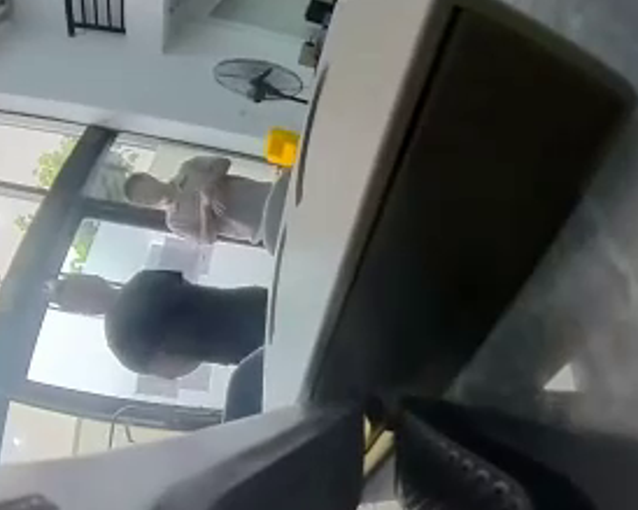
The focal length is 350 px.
| more remote of the point at x=247, y=38 and the point at x=124, y=257 | The point at x=247, y=38. |
| point-to-point distance the point at x=110, y=343–the point at x=266, y=157 | 2.56 m. |
| shallower of the point at x=110, y=343 and the point at x=84, y=122 | The point at x=110, y=343. |
| camera-to-point at x=89, y=324 distance | 2.53 m. |
